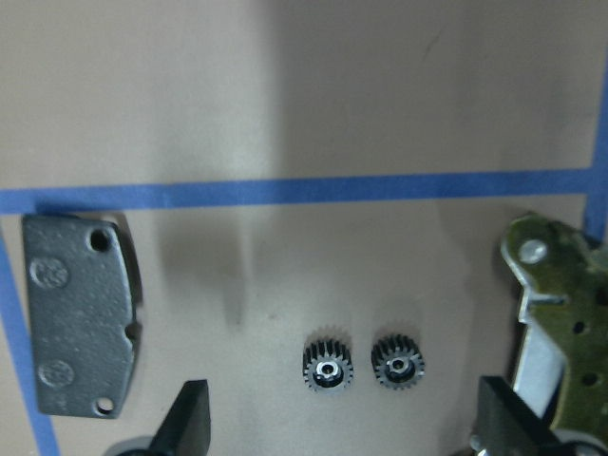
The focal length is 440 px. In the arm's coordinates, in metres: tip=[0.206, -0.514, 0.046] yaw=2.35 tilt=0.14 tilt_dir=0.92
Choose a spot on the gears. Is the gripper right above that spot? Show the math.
Gears: at (328, 362)
Spot straight below the gripper: (334, 347)
Gap right in the image ≈ -0.003 m
Gap up in the image ≈ -0.007 m
Image right, in the arm's axes = (cos(yaw), sin(yaw)) = (cos(2.35), sin(2.35)) = (-0.703, 0.711)
Image up, in the arm's axes = (-sin(yaw), cos(yaw)) = (-0.711, -0.703)
Move = gap right × image right + gap up × image up = -0.003 × (-0.703, 0.711) + (-0.007) × (-0.711, -0.703) = (0.007, 0.003) m
New position = tip + move = (0.206, -0.514) + (0.007, 0.003) = (0.213, -0.511) m
Distance to move = √(0.007² + 0.003²) = 0.008 m
Lined up (within 0.02 m)? 0.008 < 0.02, so yes
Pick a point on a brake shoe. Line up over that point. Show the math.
Brake shoe: at (560, 324)
Spot straight below the gripper: (334, 347)
Gap right in the image ≈ 0.088 m
Gap up in the image ≈ 0.015 m
Image right, in the arm's axes = (cos(yaw), sin(yaw)) = (cos(2.35), sin(2.35)) = (-0.703, 0.711)
Image up, in the arm's axes = (-sin(yaw), cos(yaw)) = (-0.711, -0.703)
Move = gap right × image right + gap up × image up = 0.088 × (-0.703, 0.711) + 0.015 × (-0.711, -0.703) = (-0.073, 0.052) m
New position = tip + move = (0.206, -0.514) + (-0.073, 0.052) = (0.133, -0.462) m
Distance to move = √((-0.073)² + 0.052²) = 0.090 m
Lined up before the move (within 0.02 m)? 0.090 ≥ 0.02, so no
